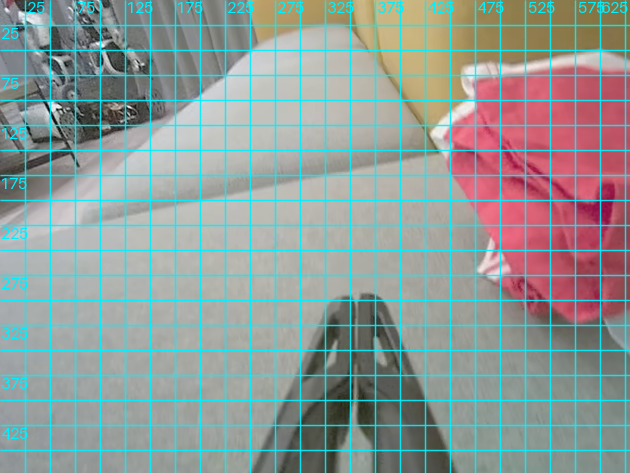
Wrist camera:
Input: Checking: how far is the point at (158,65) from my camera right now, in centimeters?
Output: 374.0
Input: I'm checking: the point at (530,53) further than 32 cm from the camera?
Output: yes
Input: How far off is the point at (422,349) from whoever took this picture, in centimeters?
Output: 21.4
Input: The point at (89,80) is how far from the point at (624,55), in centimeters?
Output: 346.0
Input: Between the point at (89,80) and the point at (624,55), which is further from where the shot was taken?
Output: point at (89,80)
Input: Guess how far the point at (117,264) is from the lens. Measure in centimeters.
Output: 37.5
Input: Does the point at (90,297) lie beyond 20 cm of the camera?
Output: yes
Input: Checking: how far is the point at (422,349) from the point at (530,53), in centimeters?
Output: 45.1
